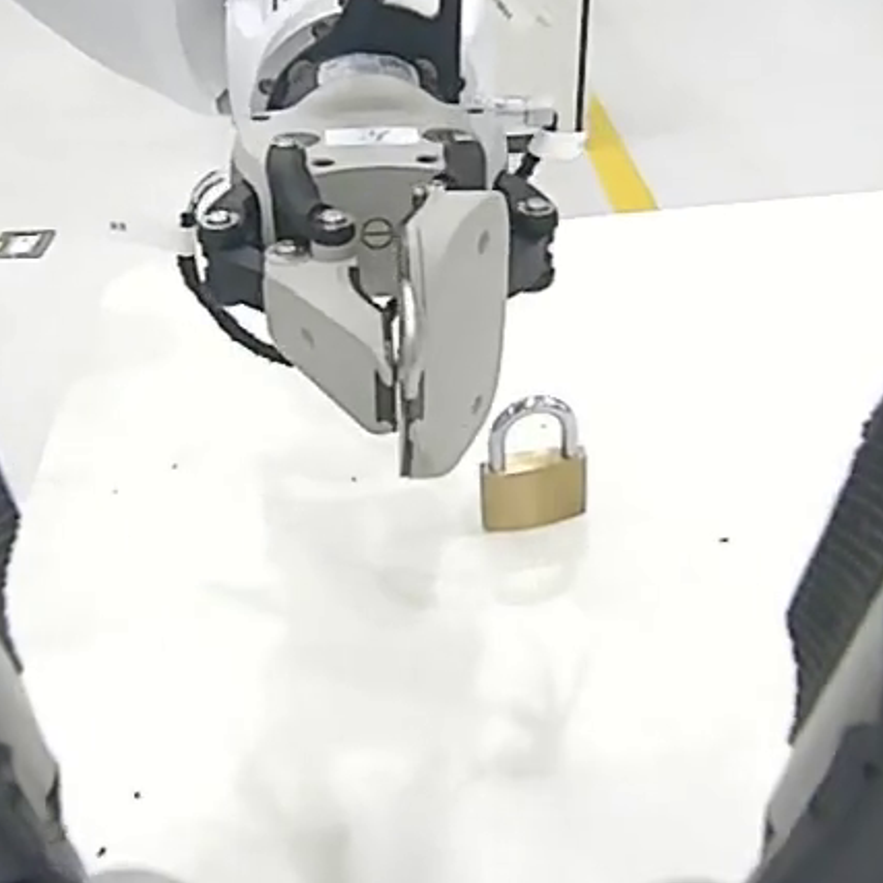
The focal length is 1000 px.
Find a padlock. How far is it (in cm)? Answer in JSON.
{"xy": [534, 470], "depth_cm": 40.7}
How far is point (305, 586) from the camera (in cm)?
40.1
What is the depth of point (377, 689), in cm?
35.6
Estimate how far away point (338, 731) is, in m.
0.34
